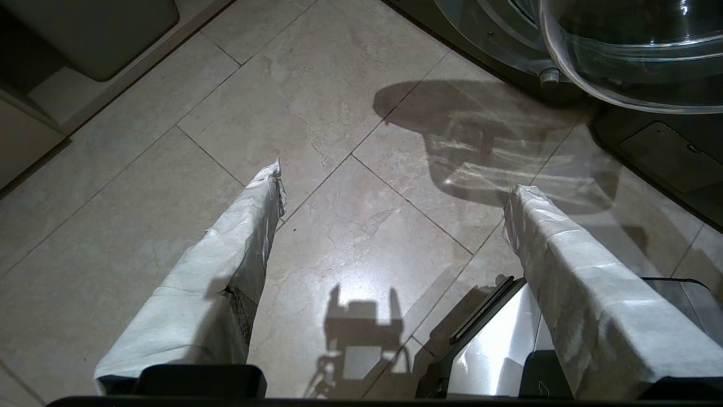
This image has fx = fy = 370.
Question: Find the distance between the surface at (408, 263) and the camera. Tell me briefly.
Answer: Approximately 767 mm.

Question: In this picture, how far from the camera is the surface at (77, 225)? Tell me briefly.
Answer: Maybe 782 mm.

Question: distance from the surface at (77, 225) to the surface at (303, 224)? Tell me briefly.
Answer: 482 mm or so.

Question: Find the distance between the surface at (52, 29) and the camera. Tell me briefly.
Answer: I'd estimate 655 mm.

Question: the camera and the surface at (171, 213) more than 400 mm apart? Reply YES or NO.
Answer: YES.

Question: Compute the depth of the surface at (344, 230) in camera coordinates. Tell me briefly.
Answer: Close to 783 mm.

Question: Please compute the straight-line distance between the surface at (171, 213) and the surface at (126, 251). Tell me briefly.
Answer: Around 119 mm.

